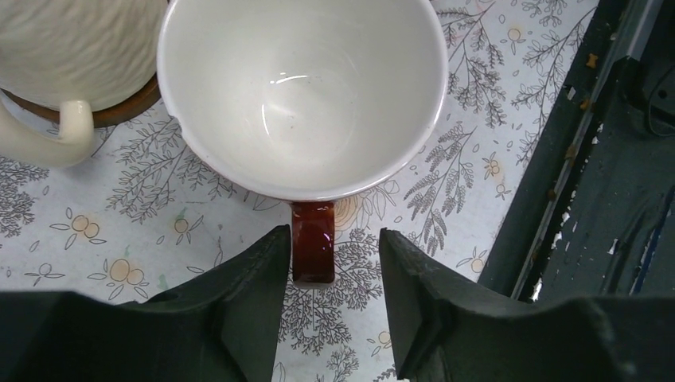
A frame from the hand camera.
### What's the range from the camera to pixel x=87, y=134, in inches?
7.0 in.

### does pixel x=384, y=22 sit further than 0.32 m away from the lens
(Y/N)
N.

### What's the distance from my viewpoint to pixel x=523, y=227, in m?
0.223 m.

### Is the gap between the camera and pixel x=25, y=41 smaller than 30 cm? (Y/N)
Y.

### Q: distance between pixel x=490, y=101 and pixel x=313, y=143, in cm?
12.8 cm.

